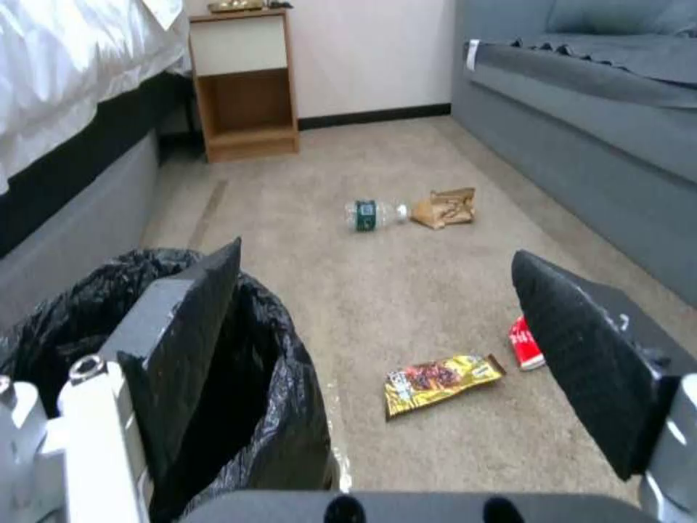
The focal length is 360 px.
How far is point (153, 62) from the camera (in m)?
1.12
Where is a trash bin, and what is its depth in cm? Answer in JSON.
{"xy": [265, 455], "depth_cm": 19.7}
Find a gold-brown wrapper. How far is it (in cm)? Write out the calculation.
Pixel: (414, 387)
Opposite edges: (386, 397), (495, 359)
Apparent size = √((495 − 386)² + (397 − 359)²) = 115 px
Actual size ≈ 19.6 cm
Distance = focal length × actual size / apparent size = 360 × 19.6 / 115 = 61.4 cm
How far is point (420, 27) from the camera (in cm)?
175.0
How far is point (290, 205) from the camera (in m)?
1.16
